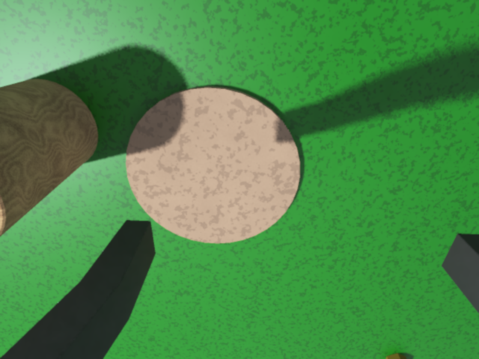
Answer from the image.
- How far must I push the gripper forward so the fingertips line up with the cylinder at pixel [40, 143], in m?
= 0.030
- What is the two-direction offset between the gripper axis and the cylinder at pixel [40, 143], in m? Positive means right and up.
= -0.097, +0.021
- Estimate the sideways and vertical offset of the point at [99, 130] from the gripper's line of sight. Report lengths in m. Use signs: + is right and up.
= -0.096, +0.012
- The coaster at pixel [212, 164] — left of the gripper or not? Write 1 for yes and 0 for no.
= 1
- State the distance between the gripper fingertips and the point at [457, 91]. Report lengths in m.
= 0.119
